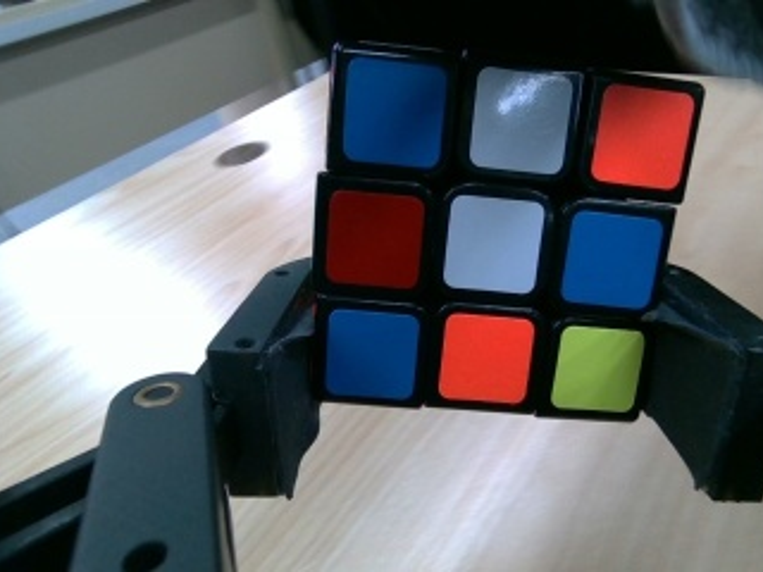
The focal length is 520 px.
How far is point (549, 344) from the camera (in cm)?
8.7
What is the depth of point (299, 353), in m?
0.08
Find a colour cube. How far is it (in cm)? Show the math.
Location: (499, 234)
Opposite edges: (316, 217), (667, 256)
Apparent size = √((667 − 316)² + (256 − 217)²) = 353 px
Physical size ≈ 5.7 cm
Depth = focal length × physical size / apparent size = 520 × 5.7 / 353 = 8.4 cm
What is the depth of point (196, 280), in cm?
32.8
